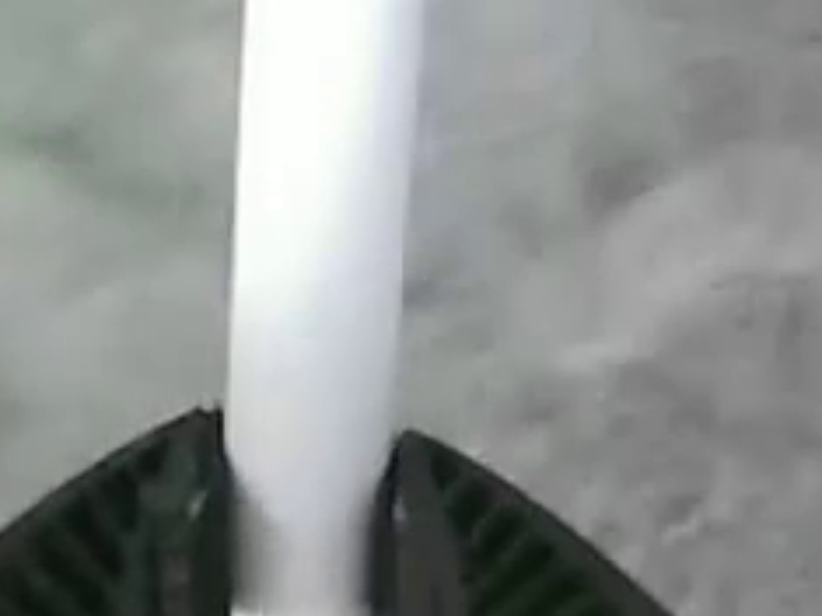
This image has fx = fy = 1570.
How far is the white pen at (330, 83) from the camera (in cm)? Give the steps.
Actual size ≈ 1.3 cm
Endpoints: (243, 76), (418, 90)
Apparent size = √((418 − 243)² + (90 − 76)²) = 176 px
Depth = focal length × actual size / apparent size = 1570 × 1.3 / 176 = 11.6 cm
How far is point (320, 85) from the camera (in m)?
0.12
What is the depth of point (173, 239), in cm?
20.6
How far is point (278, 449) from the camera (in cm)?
12.5
